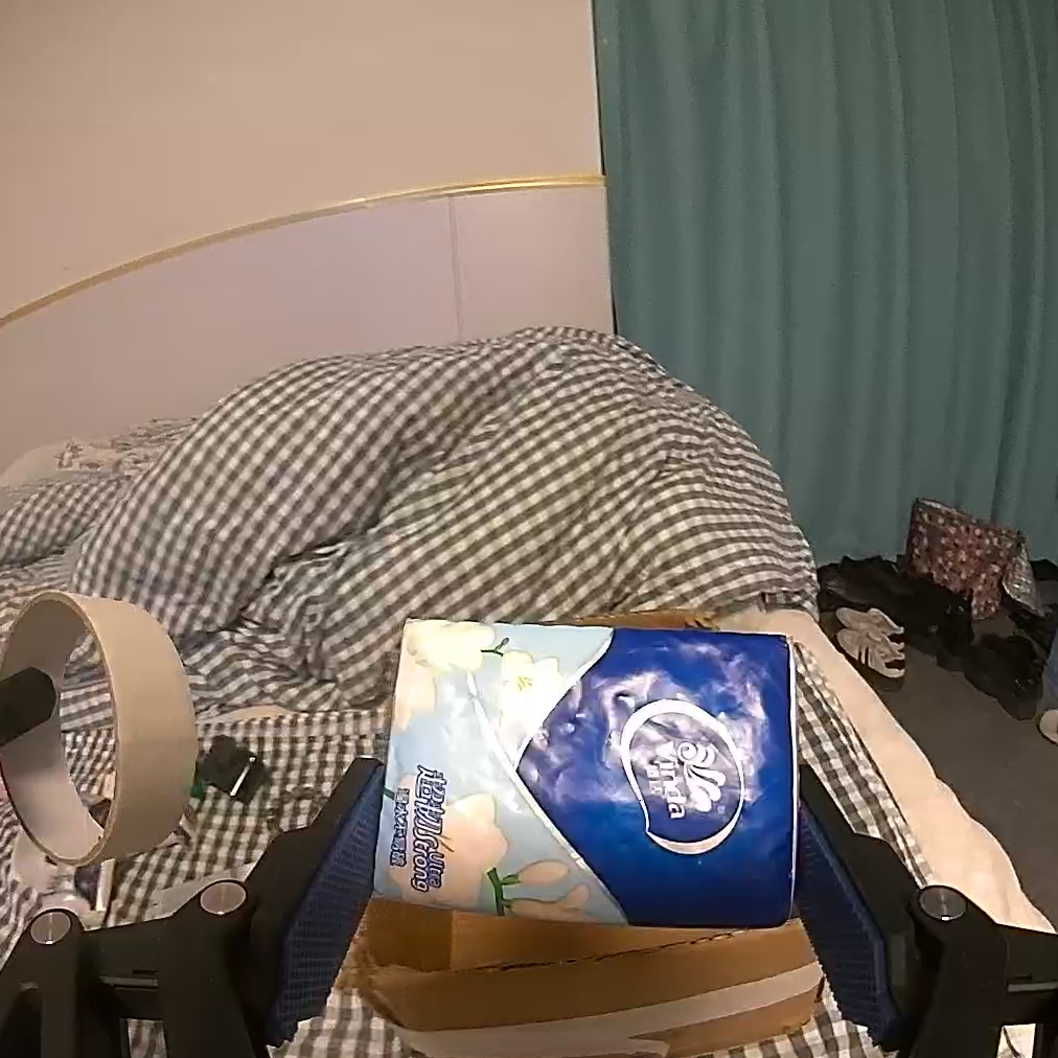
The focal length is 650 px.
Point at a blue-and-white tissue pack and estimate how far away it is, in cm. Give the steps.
Position in the image: (581, 774)
Edges: (583, 920), (593, 626)
Span in the image = √((593 - 583)² + (920 - 626)²) = 294 px
Physical span ≈ 4.9 cm
Distance from the camera = focal length · physical span / span in the image = 650 · 4.9 / 294 = 10.8 cm
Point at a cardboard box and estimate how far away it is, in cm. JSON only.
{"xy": [493, 999], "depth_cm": 23.6}
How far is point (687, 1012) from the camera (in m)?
0.255
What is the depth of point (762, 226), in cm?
128.7
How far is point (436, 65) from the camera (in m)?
0.985
